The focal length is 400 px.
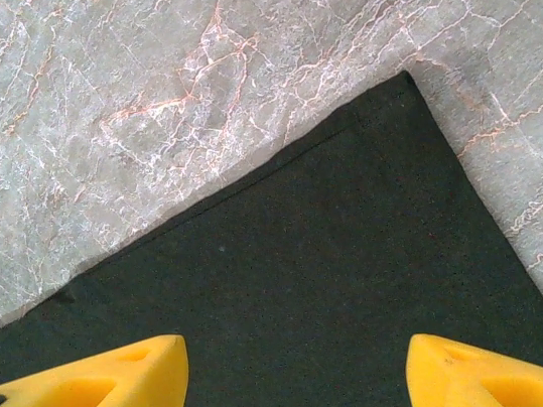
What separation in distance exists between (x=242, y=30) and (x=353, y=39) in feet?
0.14

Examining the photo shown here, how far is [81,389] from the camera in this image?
0.07 meters

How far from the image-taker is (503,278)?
0.14 meters

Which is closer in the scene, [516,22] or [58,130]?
[516,22]

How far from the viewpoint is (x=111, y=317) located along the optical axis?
0.21 meters

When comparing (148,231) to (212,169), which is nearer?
(212,169)

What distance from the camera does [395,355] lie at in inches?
6.25

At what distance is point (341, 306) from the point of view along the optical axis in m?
0.16

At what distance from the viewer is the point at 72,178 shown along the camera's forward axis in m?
0.20

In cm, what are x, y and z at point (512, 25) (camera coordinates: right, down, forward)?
(7.3, -5.4, 11.4)

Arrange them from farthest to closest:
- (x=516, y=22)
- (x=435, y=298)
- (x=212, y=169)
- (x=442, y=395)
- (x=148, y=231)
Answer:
(x=148, y=231) → (x=212, y=169) → (x=435, y=298) → (x=516, y=22) → (x=442, y=395)

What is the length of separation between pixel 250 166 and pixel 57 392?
0.350 ft

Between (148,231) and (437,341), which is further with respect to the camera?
(148,231)

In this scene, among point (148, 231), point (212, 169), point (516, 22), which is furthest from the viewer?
point (148, 231)

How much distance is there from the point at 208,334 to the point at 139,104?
0.369 feet

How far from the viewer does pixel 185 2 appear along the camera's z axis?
153 millimetres

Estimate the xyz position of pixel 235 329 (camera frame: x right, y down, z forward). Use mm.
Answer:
(-17, 60, 187)

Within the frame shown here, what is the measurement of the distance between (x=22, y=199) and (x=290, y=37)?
6.75 inches

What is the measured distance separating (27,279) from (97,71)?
0.444ft

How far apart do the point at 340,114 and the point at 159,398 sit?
10.6 cm

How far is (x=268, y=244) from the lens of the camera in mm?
166

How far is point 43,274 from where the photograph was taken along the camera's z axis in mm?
230

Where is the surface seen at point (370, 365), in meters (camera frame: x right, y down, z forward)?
(0.042, 0.069, 0.165)
